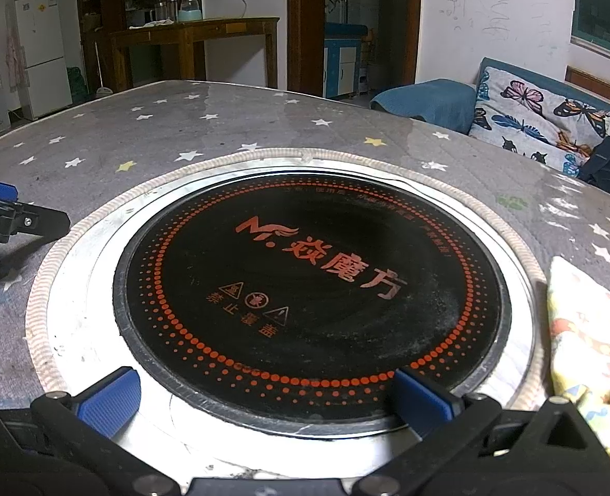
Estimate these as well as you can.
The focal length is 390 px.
The hob seen at column 307, row 294 appears at a camera distance of 21.2 cm.
The camera is separated from the spot at pixel column 368, row 223 by 27.7 cm.
The distance from the camera to the spot at pixel column 261, row 73 comes out to 232.3 cm.
The direct distance between the hob seen at column 307, row 294 and the spot at pixel column 195, row 135 works out to 26.5 cm.
Looking through the camera, the spot at pixel column 112, row 162 is about 33.5 cm away.
The direct distance between the spot at pixel column 261, row 73 and the spot at pixel column 368, row 223 works out to 235.3 cm.
As the crow flies, the spot at pixel column 112, row 162 to the spot at pixel column 249, row 70 is 230.6 cm.
